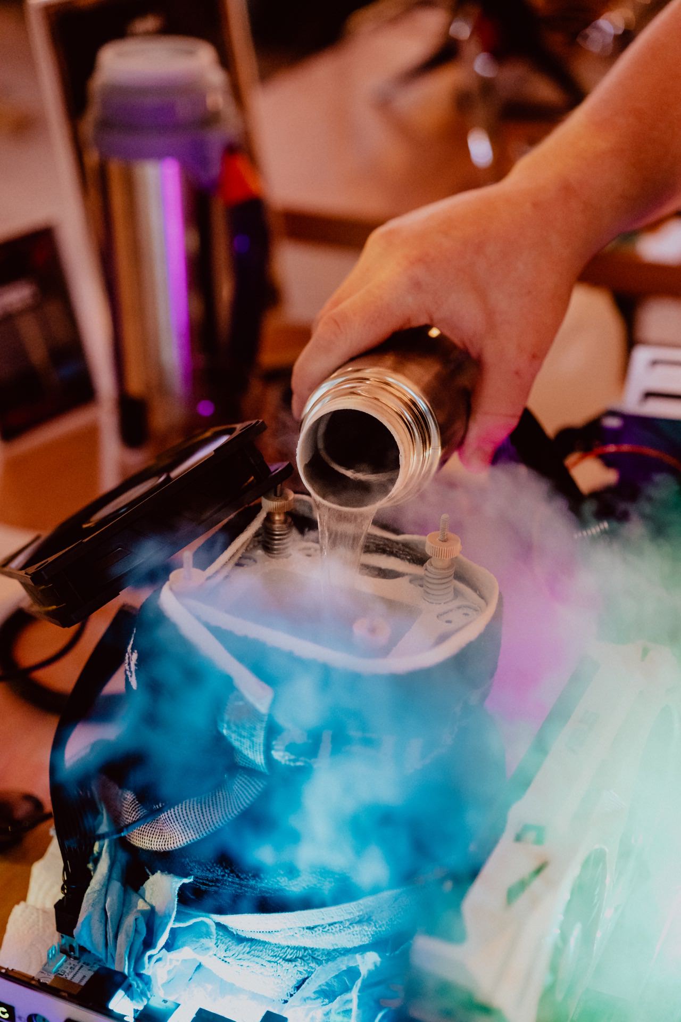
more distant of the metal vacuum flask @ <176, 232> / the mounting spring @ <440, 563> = metal vacuum flask
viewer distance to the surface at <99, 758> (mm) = 639
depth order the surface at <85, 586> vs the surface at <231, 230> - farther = surface at <231, 230>
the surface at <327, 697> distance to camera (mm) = 578
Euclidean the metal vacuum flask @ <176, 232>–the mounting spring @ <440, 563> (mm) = 522
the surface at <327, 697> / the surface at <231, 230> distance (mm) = 590
